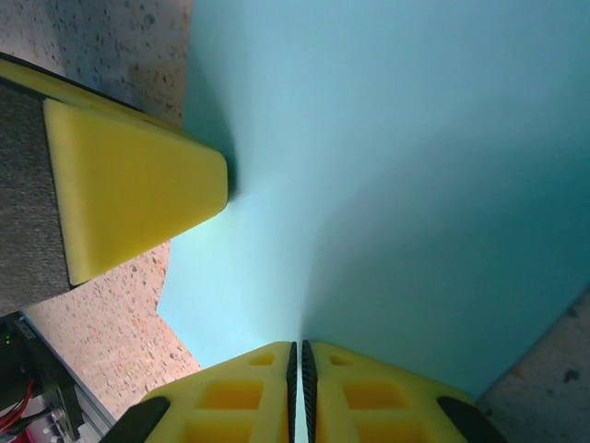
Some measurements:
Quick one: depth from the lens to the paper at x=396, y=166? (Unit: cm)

Estimated at 6.4 cm.

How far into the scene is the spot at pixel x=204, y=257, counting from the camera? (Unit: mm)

The depth is 113 mm.

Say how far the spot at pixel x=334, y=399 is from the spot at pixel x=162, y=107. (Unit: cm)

Somewhere around 9.0 cm.

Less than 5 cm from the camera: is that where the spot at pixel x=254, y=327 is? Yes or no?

No.

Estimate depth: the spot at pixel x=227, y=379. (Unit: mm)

69 mm, roughly.

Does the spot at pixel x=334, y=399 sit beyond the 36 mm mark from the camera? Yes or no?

Yes.

